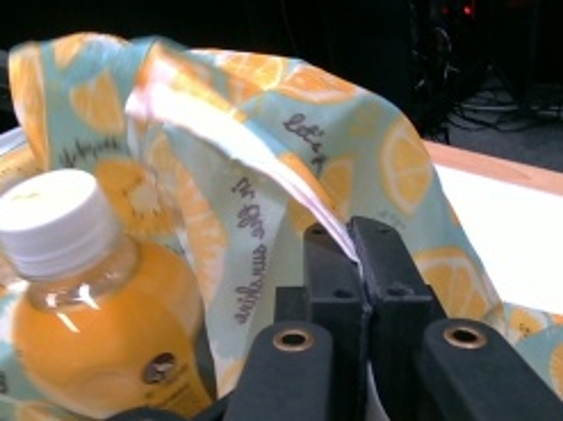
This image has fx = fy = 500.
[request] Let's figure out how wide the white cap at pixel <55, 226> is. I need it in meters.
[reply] about 0.029 metres
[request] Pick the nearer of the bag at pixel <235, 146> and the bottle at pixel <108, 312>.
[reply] the bag
